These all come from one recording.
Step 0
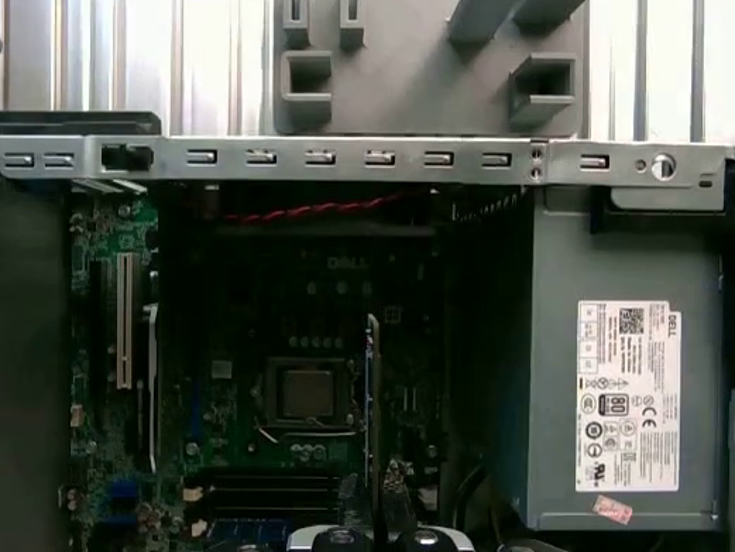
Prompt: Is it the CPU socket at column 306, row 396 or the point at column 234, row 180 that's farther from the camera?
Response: The CPU socket at column 306, row 396 is further away.

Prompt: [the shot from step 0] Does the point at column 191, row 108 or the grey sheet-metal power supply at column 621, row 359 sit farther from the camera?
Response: The point at column 191, row 108 is more distant.

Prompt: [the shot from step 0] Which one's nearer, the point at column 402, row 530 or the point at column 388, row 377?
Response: The point at column 402, row 530, by the look of it.

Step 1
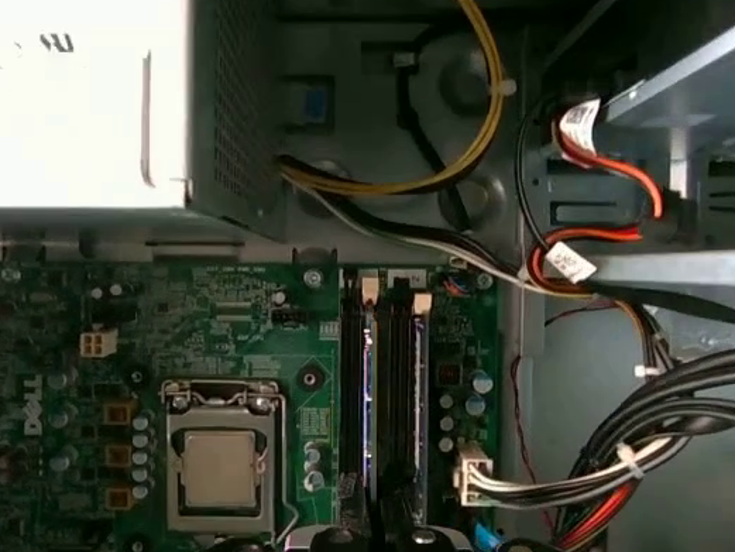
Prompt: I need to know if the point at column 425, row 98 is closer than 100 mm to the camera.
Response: No.

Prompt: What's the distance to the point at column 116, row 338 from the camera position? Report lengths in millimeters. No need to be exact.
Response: Roughly 236 mm from the viewpoint.

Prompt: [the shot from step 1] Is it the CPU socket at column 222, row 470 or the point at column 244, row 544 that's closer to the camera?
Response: The point at column 244, row 544 is in front.

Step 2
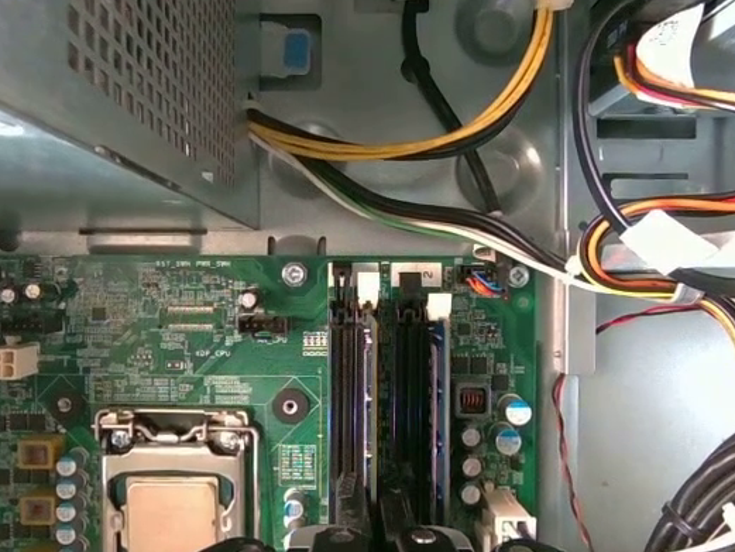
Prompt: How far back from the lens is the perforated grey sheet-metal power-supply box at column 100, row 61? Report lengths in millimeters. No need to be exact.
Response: I'd estimate 67 mm.

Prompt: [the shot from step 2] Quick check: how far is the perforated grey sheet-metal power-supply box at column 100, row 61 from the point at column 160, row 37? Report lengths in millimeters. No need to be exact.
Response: Roughly 26 mm in a straight line.

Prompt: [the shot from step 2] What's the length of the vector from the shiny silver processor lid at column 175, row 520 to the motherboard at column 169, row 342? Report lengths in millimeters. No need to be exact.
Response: That's roughly 57 mm.

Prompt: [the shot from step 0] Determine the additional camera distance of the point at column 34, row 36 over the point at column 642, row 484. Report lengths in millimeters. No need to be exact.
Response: Just about 133 mm.

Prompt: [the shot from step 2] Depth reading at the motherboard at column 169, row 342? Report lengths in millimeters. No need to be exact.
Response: It's roughly 181 mm from the lens.

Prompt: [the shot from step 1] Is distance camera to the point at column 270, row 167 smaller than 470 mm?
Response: Yes.

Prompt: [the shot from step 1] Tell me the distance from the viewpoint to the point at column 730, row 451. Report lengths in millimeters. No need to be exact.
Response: Somewhere near 270 mm.

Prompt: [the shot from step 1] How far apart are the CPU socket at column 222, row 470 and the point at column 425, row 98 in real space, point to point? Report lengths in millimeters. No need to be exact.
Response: The distance is about 184 mm.

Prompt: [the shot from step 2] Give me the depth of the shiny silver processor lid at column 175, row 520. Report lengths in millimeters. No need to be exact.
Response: It's 175 mm away.

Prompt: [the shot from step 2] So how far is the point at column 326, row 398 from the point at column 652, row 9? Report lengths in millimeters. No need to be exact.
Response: Around 137 mm, point to point.

